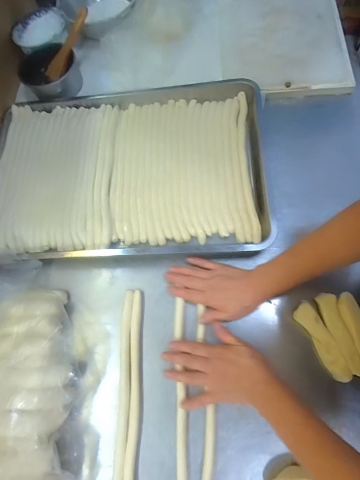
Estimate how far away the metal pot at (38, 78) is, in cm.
66.2
